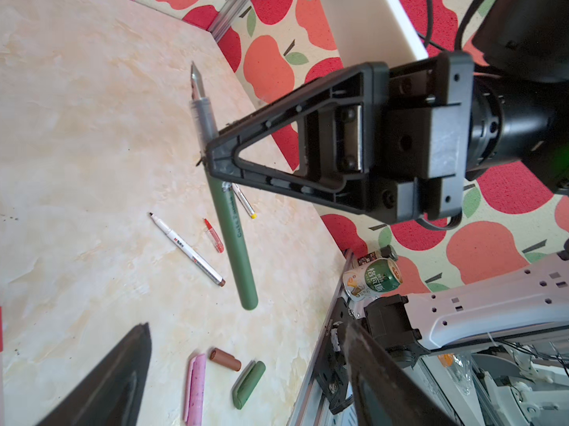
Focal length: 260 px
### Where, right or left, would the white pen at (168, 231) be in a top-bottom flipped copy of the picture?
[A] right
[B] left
[B]

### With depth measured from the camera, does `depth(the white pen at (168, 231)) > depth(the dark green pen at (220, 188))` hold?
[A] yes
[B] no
[A]

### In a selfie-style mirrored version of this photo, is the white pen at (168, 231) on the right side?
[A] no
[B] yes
[B]

